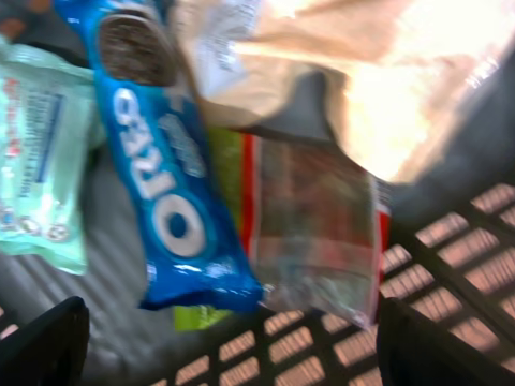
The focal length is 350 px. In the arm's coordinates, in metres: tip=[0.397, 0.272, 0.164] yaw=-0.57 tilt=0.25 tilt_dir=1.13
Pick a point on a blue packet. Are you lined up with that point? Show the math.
Blue packet: pixel (199, 268)
Spot straight below the gripper: (230, 233)
Gap right in the image ≈ -0.015 m
Gap up in the image ≈ -0.016 m
Image right, in the arm's axes = (cos(yaw), sin(yaw)) = (cos(-0.57), sin(-0.57)) = (0.842, -0.540)
Image up, in the arm's axes = (-sin(yaw), cos(yaw)) = (0.540, 0.842)
Move = gap right · image right + gap up · image up = -0.015 · (0.842, -0.540) + (-0.016) · (0.540, 0.842) = (-0.021, -0.005) m
Goal = tip + move = (0.397, 0.272) + (-0.021, -0.005) = (0.376, 0.267) m
Distance to move = √((-0.021)² + (-0.005)²) = 0.022 m
Lined up (within 0.02 m)? 0.022 ≥ 0.02, so no
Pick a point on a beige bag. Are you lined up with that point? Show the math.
Beige bag: pixel (415, 49)
Spot straight below the gripper: (230, 233)
Gap right in the image ≈ 0.084 m
Gap up in the image ≈ 0.086 m
Image right, in the arm's axes = (cos(yaw), sin(yaw)) = (cos(-0.57), sin(-0.57)) = (0.842, -0.540)
Image up, in the arm's axes = (-sin(yaw), cos(yaw)) = (0.540, 0.842)
Move = gap right · image right + gap up · image up = 0.084 · (0.842, -0.540) + 0.086 · (0.540, 0.842) = (0.117, 0.027) m
Goal = tip + move = (0.397, 0.272) + (0.117, 0.027) = (0.514, 0.299) m
Distance to move = √(0.117² + 0.027²) = 0.120 m
Lined up (within 0.02 m)? 0.120 ≥ 0.02, so no
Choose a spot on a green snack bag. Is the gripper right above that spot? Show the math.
Green snack bag: pixel (15, 209)
Spot straight below the gripper: (230, 233)
Gap right in the image ≈ -0.123 m
Gap up in the image ≈ 0.002 m
Image right, in the arm's axes = (cos(yaw), sin(yaw)) = (cos(-0.57), sin(-0.57)) = (0.842, -0.540)
Image up, in the arm's axes = (-sin(yaw), cos(yaw)) = (0.540, 0.842)
Move = gap right · image right + gap up · image up = -0.123 · (0.842, -0.540) + 0.002 · (0.540, 0.842) = (-0.102, 0.068) m
Goal = tip + move = (0.397, 0.272) + (-0.102, 0.068) = (0.295, 0.340) m
Distance to move = √((-0.102)² + 0.068²) = 0.123 m
Lined up (within 0.02 m)? 0.123 ≥ 0.02, so no
